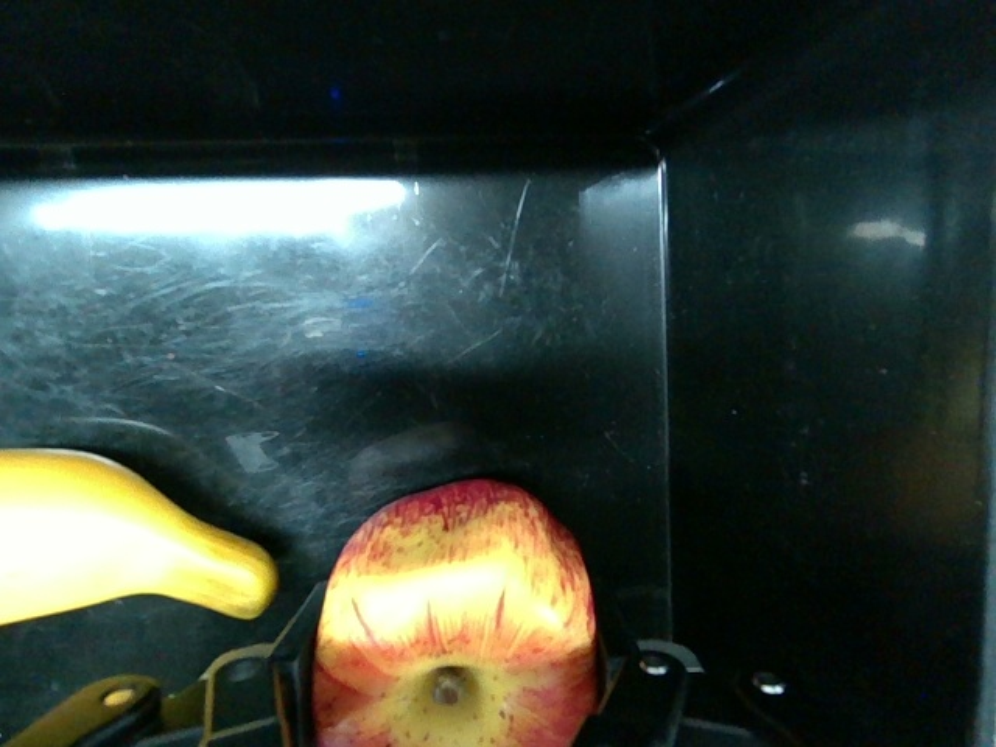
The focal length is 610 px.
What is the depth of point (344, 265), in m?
0.163
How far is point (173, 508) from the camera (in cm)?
14.6
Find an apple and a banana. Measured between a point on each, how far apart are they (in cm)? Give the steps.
Apple: pixel (455, 641), depth ~ 12.0 cm
Banana: pixel (91, 536), depth ~ 13.3 cm
Gap across the image ~ 8.4 cm
Depth gap = 13.3 - 12.0 = 1.3 cm
Total distance = sqrt(gap across the image**2 + depth gap**2) = sqrt(8.4**2 + 1.3**2) = 8.5 cm
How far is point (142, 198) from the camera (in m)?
0.151
